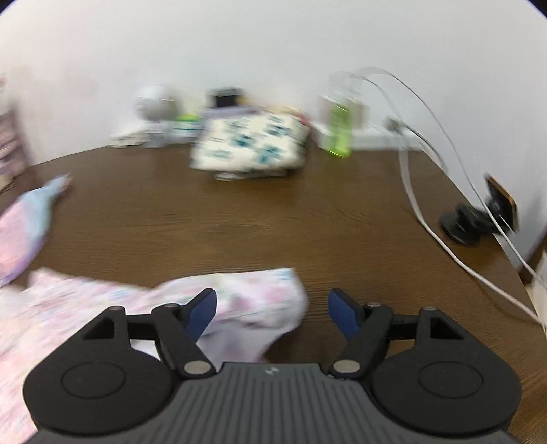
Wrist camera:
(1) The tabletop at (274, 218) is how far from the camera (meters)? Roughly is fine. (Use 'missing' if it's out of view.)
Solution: around 0.28 m
